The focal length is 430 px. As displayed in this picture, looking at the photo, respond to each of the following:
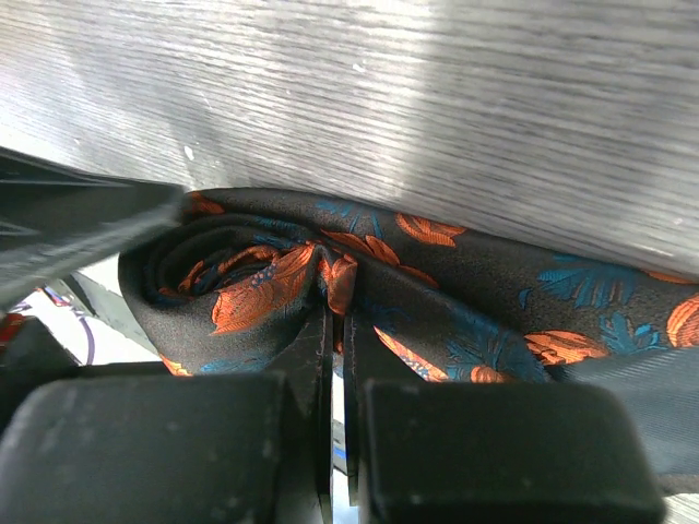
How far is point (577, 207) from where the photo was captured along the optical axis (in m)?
0.088

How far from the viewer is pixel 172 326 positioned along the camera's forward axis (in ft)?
0.404

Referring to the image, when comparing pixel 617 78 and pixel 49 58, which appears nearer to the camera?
pixel 617 78

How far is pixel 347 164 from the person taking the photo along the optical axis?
11.3 centimetres

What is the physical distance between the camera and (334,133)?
0.355 feet

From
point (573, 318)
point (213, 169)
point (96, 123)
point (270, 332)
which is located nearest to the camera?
point (573, 318)

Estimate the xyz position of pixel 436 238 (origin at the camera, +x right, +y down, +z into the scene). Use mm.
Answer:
(22, -6, 109)

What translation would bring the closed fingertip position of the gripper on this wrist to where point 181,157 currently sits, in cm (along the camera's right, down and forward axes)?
(-5.8, -5.5, 0.4)

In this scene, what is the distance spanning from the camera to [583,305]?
9.5cm

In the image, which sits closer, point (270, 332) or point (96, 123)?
point (270, 332)

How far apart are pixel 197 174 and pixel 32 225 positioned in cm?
5.9

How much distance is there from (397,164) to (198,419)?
0.083 metres

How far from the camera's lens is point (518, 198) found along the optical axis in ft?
0.305

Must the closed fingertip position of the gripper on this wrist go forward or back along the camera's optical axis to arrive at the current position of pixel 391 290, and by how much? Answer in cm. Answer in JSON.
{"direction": "back", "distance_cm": 3.0}

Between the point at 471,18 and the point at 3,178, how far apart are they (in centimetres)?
13.0

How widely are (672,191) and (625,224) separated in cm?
1.1

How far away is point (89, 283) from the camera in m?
0.374

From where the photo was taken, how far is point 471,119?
0.283 feet

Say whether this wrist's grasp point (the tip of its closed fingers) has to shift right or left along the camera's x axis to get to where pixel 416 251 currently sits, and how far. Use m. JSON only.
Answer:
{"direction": "right", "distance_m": 0.020}

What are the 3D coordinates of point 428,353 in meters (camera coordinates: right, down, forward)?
(0.022, 0.026, 0.120)

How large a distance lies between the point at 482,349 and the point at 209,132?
0.104 meters

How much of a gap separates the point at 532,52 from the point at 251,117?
76 millimetres

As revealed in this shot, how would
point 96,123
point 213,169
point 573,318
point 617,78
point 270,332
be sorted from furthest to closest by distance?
1. point 96,123
2. point 213,169
3. point 270,332
4. point 573,318
5. point 617,78

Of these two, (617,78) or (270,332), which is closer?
(617,78)

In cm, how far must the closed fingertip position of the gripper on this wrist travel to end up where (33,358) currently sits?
12.6

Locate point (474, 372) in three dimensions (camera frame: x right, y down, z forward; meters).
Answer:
(0.033, 0.029, 0.112)

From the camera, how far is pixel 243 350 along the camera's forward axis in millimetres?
123
